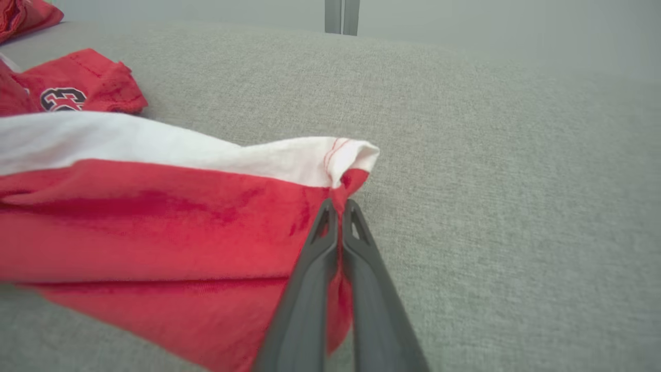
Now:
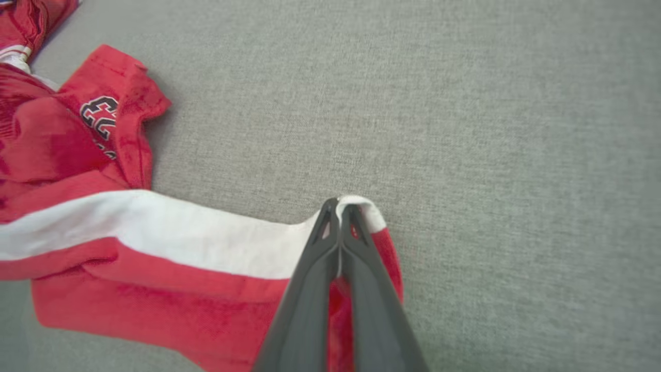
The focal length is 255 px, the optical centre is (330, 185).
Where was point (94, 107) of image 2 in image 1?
[59, 94]
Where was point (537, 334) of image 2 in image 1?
[488, 325]
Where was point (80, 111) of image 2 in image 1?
[42, 94]
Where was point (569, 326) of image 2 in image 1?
[512, 317]
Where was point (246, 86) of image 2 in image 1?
[233, 108]
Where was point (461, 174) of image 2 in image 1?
[416, 194]
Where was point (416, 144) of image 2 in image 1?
[381, 169]
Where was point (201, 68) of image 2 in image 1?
[189, 89]
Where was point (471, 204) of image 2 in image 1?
[425, 216]
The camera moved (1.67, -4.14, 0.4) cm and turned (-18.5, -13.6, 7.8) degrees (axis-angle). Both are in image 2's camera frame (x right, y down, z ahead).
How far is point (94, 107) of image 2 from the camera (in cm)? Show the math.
Same point in image 1: (59, 94)
Lens distortion: too large to triangulate
Estimated depth ≈ 18.4 cm
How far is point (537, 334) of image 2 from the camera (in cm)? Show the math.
Same point in image 1: (488, 325)
Lens distortion: too large to triangulate
Estimated depth ≈ 9.2 cm
